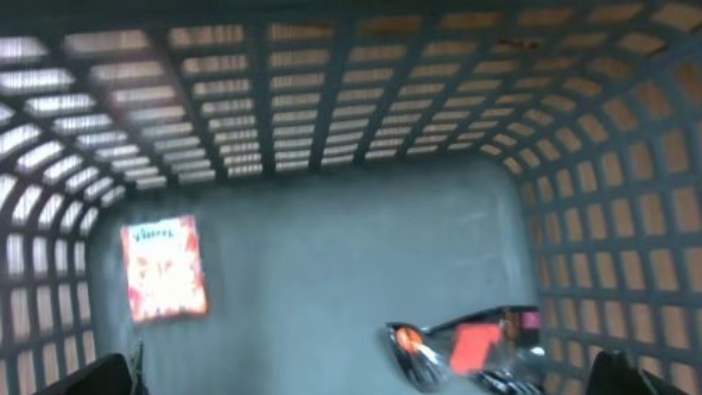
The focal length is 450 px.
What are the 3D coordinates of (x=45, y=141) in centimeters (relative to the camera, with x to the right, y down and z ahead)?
(-16.1, -2.9, 24.3)

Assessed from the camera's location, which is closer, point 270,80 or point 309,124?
point 270,80

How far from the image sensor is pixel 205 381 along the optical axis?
1.130 ft

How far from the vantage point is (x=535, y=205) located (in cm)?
38.8

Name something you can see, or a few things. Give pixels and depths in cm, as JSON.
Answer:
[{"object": "shiny dark-and-red wrapper", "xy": [465, 353], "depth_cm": 37.8}, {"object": "grey basket", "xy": [332, 148], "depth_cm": 33.9}, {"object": "red packet", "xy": [166, 268], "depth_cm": 32.3}]

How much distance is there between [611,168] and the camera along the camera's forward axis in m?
0.31

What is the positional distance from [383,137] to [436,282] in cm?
13.7

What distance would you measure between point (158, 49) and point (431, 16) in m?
0.11

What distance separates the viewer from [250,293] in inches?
14.24

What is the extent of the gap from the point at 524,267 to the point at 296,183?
0.21 m

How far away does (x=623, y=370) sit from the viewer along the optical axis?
0.08 metres

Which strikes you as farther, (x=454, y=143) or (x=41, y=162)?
(x=454, y=143)

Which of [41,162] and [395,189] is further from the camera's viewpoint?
[395,189]

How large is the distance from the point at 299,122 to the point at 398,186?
0.454 ft

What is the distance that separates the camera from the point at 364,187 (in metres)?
0.39

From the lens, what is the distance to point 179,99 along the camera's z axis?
226 millimetres

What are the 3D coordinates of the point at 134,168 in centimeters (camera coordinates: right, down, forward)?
(-14.3, -1.9, 30.4)

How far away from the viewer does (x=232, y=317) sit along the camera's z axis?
356mm
